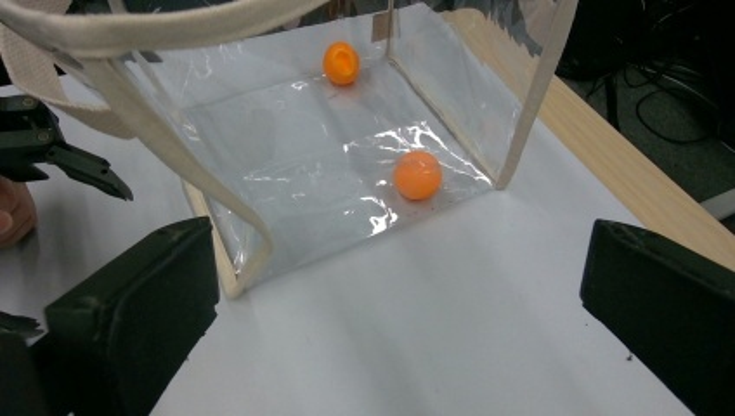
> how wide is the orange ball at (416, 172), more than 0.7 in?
yes
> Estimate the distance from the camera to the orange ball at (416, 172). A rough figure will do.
about 12 in
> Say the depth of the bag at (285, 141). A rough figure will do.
about 14 in
